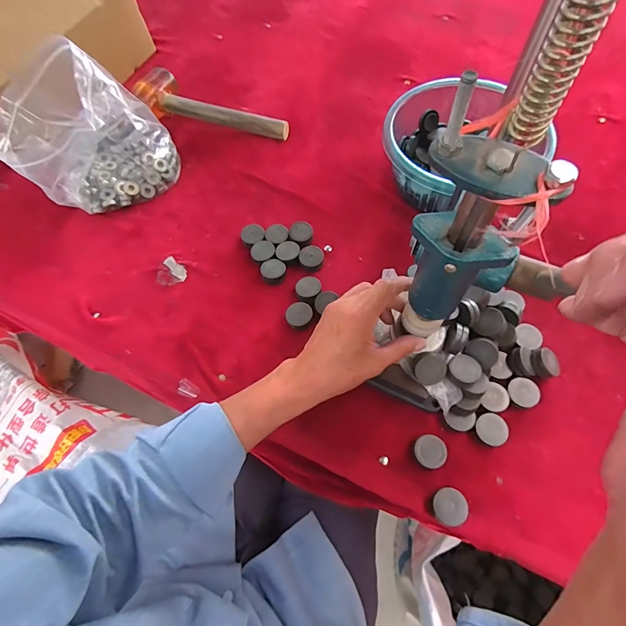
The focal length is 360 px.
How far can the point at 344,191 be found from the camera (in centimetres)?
54.7

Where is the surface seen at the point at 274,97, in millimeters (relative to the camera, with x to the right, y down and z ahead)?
(-73, -410, 675)

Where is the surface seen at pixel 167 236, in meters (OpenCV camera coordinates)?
(-0.209, -0.110, 0.511)

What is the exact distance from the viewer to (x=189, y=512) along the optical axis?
31.9 centimetres

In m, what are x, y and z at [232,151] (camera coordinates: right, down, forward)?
(-0.130, -0.259, 0.572)

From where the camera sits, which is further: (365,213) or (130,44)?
(130,44)

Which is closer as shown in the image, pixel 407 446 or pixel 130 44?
pixel 407 446

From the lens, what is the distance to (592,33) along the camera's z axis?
0.430ft

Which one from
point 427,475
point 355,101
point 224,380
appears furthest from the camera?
point 355,101

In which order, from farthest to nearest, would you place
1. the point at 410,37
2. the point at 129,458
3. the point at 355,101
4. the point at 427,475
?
the point at 410,37, the point at 355,101, the point at 427,475, the point at 129,458

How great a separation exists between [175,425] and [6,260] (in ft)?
1.38

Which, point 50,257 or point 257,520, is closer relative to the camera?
point 257,520

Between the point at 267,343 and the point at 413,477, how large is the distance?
0.22m

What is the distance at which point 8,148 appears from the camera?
474 millimetres

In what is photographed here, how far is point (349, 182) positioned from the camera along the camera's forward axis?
0.55 meters

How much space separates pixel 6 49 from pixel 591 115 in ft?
3.36

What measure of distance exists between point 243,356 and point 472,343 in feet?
0.87

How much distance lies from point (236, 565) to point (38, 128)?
2.067 feet

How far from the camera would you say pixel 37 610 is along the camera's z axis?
0.23 meters

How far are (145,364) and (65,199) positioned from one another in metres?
0.26

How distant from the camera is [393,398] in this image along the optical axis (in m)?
0.40

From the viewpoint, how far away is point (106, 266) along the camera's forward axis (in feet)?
1.65

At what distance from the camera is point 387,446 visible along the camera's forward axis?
386mm
